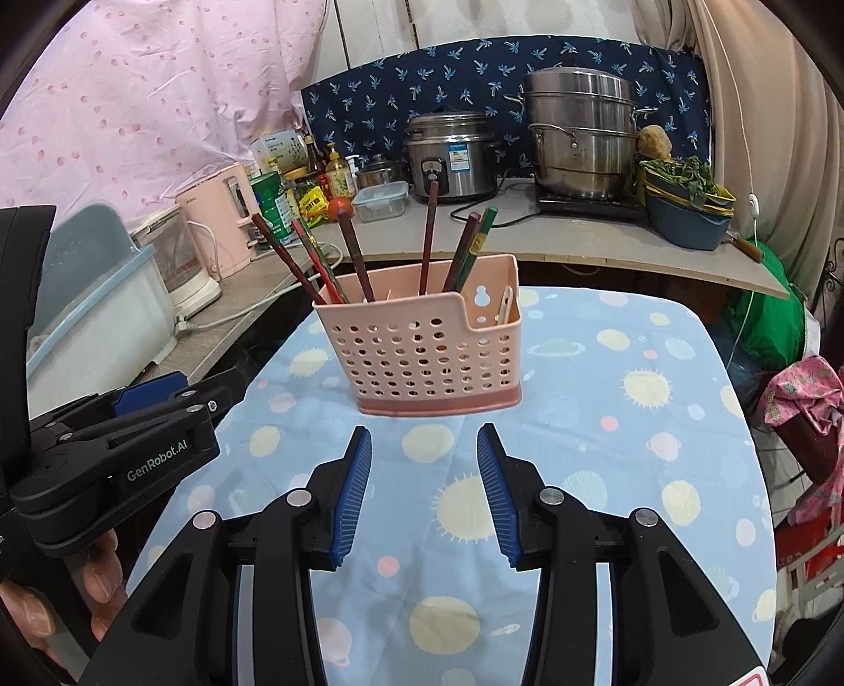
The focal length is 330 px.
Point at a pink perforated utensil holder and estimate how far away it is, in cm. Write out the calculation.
Location: (435, 353)
Opposite edges: (335, 350), (520, 329)
Apparent size = √((520 − 335)² + (350 − 329)²) = 186 px
True size ≈ 17.8 cm
Depth = focal length × true size ÷ apparent size = 330 × 17.8 ÷ 186 = 31.6 cm
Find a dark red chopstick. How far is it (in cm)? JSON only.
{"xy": [259, 220], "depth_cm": 24.1}
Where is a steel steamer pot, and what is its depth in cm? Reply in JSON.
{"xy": [581, 113], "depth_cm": 49.2}
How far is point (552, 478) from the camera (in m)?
0.265
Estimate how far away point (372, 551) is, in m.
0.246
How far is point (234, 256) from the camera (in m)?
0.649
